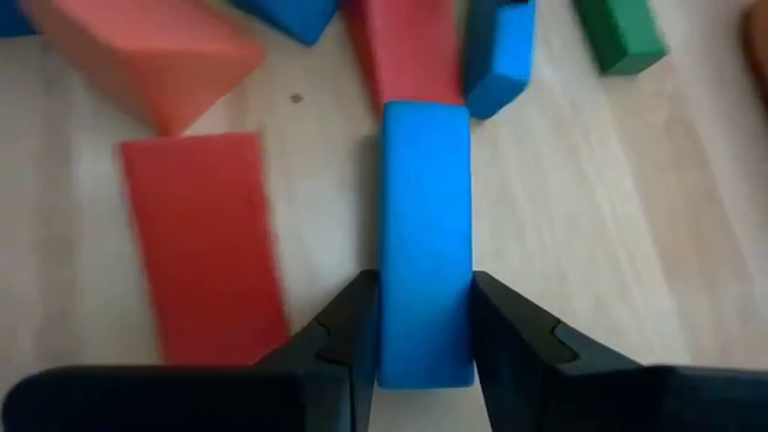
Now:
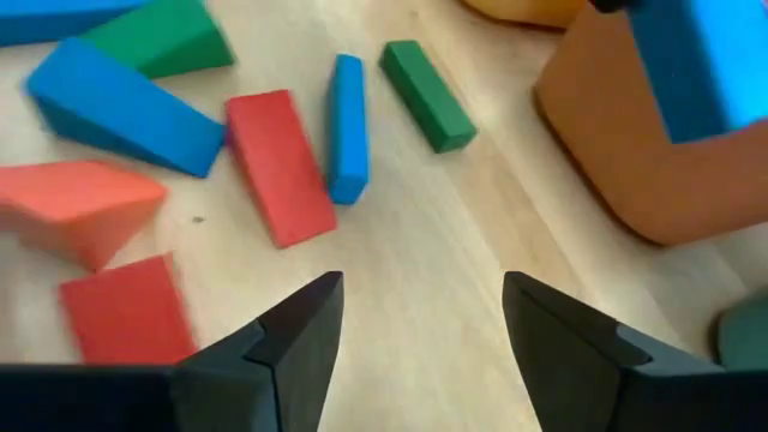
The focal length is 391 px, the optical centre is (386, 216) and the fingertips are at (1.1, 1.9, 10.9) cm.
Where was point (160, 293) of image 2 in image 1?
[238, 181]
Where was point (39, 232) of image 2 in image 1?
[105, 68]
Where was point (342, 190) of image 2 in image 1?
[481, 97]
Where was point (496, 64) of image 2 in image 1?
out of view
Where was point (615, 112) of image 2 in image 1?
out of view
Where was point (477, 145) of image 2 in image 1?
[653, 76]
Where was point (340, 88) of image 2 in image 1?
out of view
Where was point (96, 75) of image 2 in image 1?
out of view
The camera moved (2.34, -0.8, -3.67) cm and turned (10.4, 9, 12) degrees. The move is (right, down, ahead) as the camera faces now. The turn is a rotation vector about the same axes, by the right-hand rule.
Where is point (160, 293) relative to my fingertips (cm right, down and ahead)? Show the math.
Match in image 1: (238, 181)
Lens distortion: small
Corrected for the turn = (238, 181) rotated by (-10.4, -9, -12) degrees = (165, 293)
Disparity in x = 165 - 160 = 5 px, too small to triangulate
Depth: about 12.1 cm
Right of the camera = (x - centre x) * depth / focal length = (160 - 386) * 12.1 / 391 = -7.0 cm
Down from the camera = (y - centre y) * depth / focal length = (293 - 216) * 12.1 / 391 = 2.4 cm
From the fingertips = (right, down, depth) - fingertips = (-7.0, 2.4, 12.1) - (1.1, 1.9, 10.9) = (-8.1, 0.5, 1.2) cm
Would the fingertips close on that exact spot? no
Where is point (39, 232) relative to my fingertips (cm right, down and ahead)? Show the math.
Match in image 1: (105, 68)
Lens distortion: small
Corrected for the turn = (105, 68) rotated by (-10.4, -9, -12) degrees = (-7, 202)
Disparity in x = -7 - 39 = -46 px
Pixels from centre = -7 - 386 = -393 px
Depth = (focal length * move right - pixels from centre * move ahead) / disparity = (391 * 2.34 - (-393) * (-3.67)) / (-46) = (914.94 - 1442.31) / (-46) = -527.37 / (-46) = 11.5 cm
Right of the camera: about -10.4 cm
Down from the camera: about 0.5 cm
From the fingertips = (right, down, depth) - fingertips = (-10.4, 0.5, 11.5) - (1.1, 1.9, 10.9) = (-11.5, -1.4, 0.6) cm
Would the fingertips close on that exact spot? no
